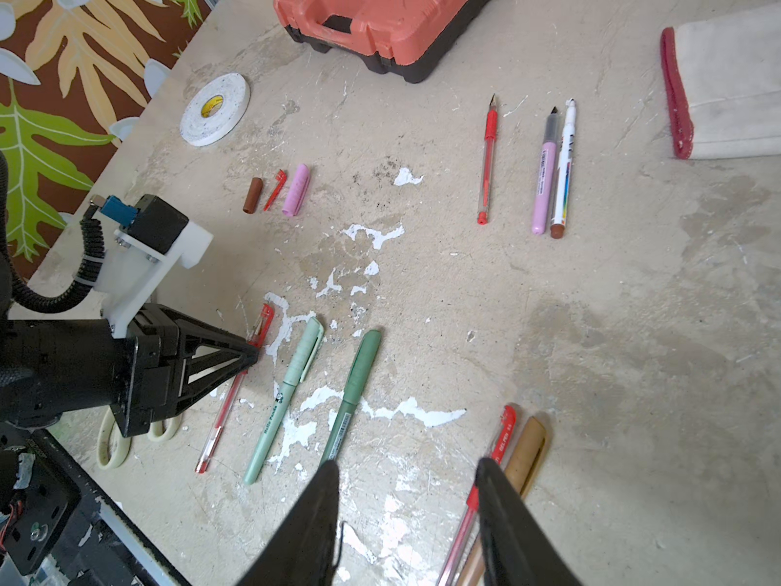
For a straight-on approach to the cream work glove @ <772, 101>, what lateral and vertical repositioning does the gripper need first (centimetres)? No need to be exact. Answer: right by 26, then up by 9
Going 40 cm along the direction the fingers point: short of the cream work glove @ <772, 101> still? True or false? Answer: false
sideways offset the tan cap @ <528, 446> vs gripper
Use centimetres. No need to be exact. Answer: right by 8
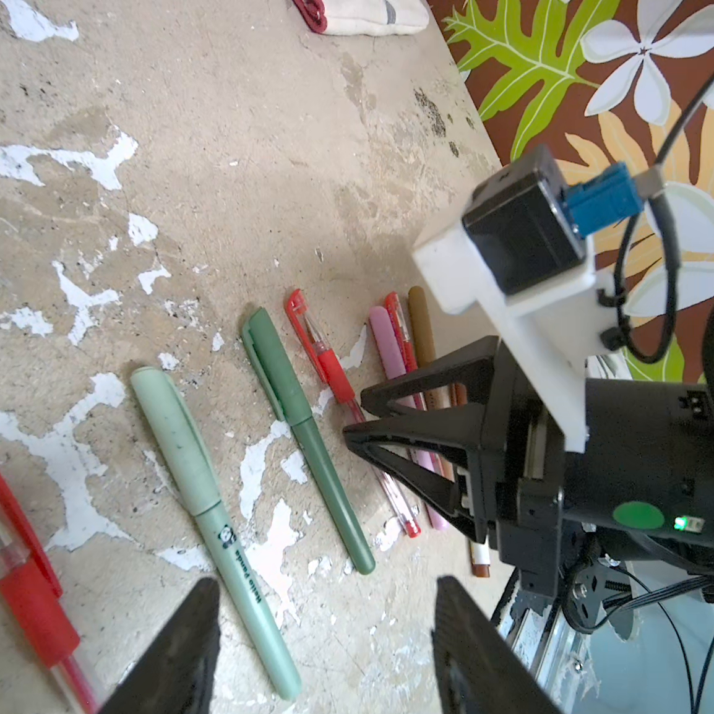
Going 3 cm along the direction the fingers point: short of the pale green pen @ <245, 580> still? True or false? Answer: true
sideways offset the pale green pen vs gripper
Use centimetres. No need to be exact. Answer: left by 3
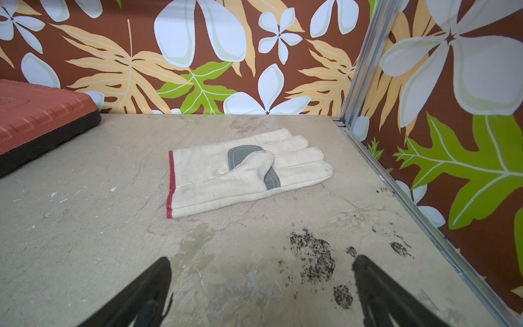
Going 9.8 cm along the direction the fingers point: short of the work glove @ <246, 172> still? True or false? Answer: true
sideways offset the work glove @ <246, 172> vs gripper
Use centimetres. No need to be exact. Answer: left by 2
